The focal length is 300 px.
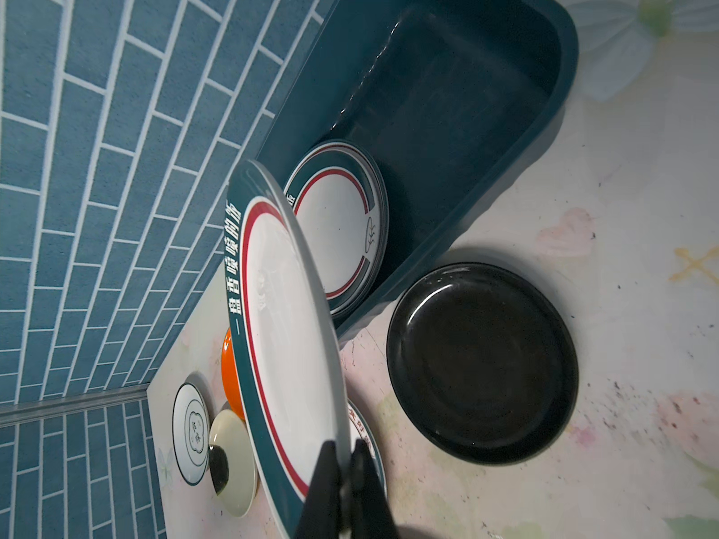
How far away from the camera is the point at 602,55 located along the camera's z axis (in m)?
0.232

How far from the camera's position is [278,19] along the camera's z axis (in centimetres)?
36.6

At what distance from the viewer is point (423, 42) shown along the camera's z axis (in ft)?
1.036

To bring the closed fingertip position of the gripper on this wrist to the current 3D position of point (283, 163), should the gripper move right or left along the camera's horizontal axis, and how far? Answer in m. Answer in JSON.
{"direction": "left", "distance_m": 0.092}

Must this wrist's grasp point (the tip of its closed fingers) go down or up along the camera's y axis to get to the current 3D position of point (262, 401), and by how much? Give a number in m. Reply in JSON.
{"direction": "down", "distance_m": 0.029}

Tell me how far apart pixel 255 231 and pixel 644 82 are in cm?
27.0

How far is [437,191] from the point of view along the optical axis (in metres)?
0.298

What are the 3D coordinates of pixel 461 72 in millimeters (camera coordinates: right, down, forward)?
(92, -166, 288)

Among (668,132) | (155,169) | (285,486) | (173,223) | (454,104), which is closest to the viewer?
(285,486)

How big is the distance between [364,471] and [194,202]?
1.691ft

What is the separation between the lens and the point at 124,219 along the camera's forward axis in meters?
0.447

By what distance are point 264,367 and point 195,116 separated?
0.354 metres

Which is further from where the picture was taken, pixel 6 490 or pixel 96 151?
pixel 6 490

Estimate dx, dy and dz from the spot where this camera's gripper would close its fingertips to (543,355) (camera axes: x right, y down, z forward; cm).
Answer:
(14.0, 0.5, 13.5)

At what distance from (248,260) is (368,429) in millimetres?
214

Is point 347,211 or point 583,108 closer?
point 583,108

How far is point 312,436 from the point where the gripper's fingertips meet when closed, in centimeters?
6.1

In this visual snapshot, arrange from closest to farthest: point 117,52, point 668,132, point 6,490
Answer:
point 668,132 → point 117,52 → point 6,490

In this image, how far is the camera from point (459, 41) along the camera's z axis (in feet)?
0.949

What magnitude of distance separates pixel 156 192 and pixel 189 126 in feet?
0.371

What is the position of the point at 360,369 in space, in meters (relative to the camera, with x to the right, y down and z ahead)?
(0.001, 0.108, 0.344)

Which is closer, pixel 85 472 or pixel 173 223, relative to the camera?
pixel 173 223

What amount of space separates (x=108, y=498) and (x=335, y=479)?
37.99 inches

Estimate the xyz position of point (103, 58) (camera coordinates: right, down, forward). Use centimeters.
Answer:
(-27.0, -20.8, 31.1)

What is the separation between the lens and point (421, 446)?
0.292 metres

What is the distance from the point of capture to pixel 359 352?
348mm

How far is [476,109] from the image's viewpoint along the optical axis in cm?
27.8
